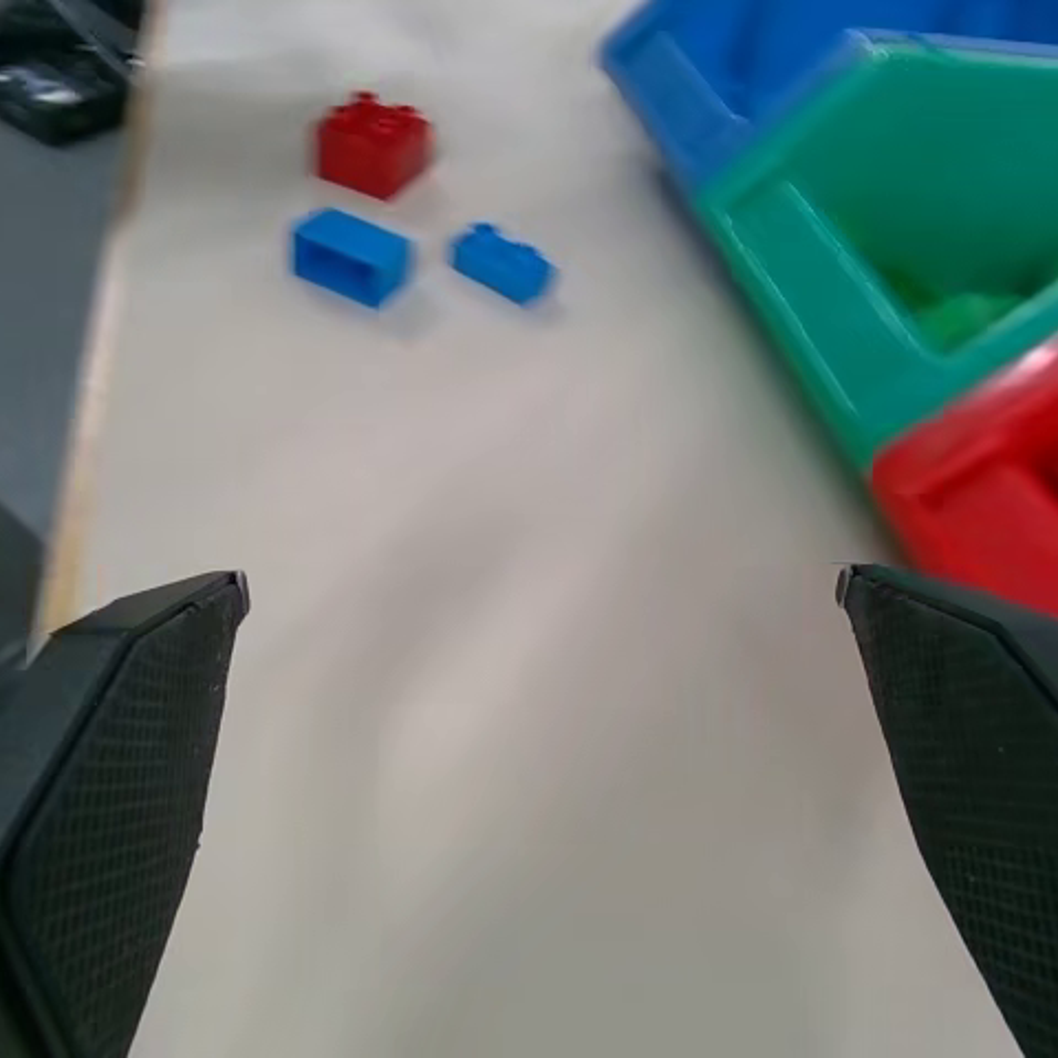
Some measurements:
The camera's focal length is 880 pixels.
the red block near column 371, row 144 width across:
4.1cm
